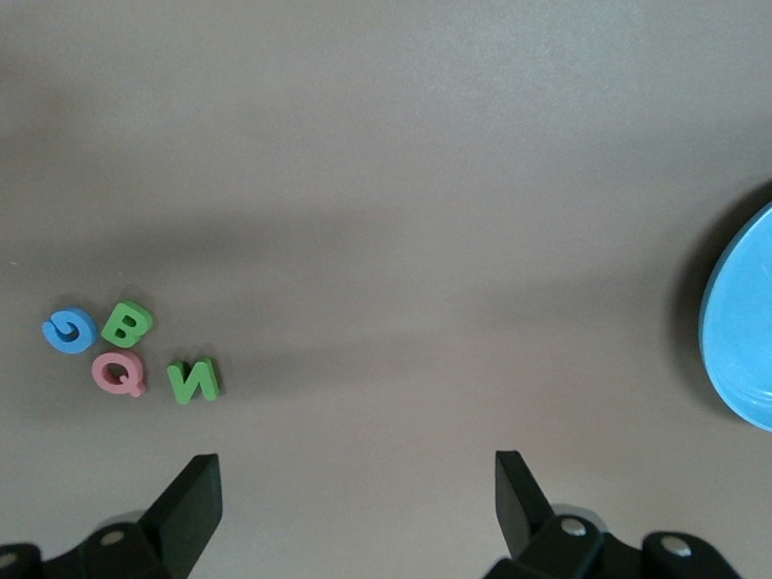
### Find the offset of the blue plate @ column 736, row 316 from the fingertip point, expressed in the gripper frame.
10.2 in right, 0.9 in up, 6.5 in forward

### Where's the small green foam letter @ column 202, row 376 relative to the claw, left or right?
left

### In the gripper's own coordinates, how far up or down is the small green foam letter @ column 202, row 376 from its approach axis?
0.8 in down

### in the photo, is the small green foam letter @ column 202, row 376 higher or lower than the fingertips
higher

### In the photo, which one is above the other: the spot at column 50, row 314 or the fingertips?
the spot at column 50, row 314

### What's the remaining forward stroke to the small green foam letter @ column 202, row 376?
approx. 6.6 in

